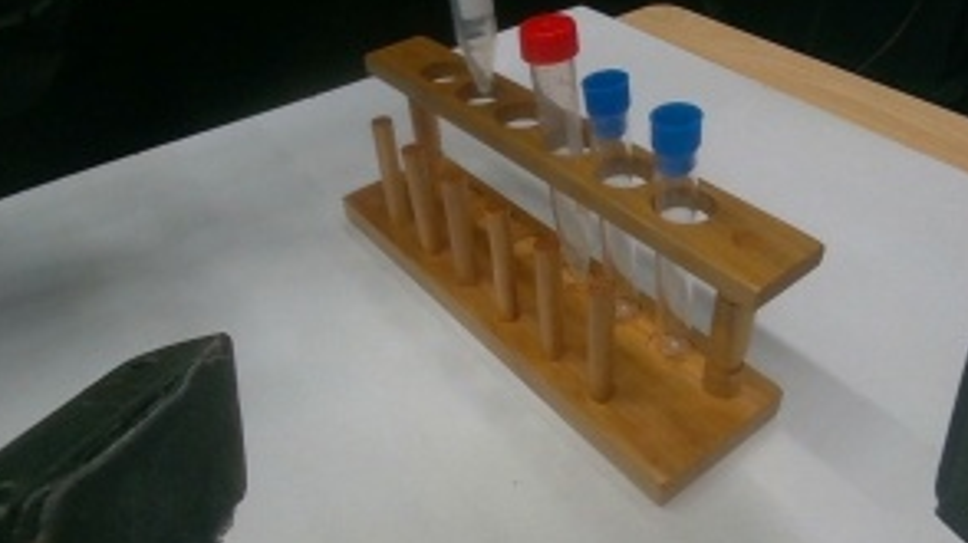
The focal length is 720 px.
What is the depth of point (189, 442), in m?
0.076
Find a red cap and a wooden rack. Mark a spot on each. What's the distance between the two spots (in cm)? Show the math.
Red cap: at (548, 31), depth ~ 25.0 cm
Wooden rack: at (663, 413), depth ~ 27.2 cm
Offset in the image plane ~ 14.4 cm
Depth offset = 27.2 - 25.0 = 2.2 cm
Straight-line distance = sqrt(offset in the image plane**2 + depth offset**2) = sqrt(14.4**2 + 2.2**2) = 14.6 cm
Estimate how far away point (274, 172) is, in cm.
44.5
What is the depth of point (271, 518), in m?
0.266
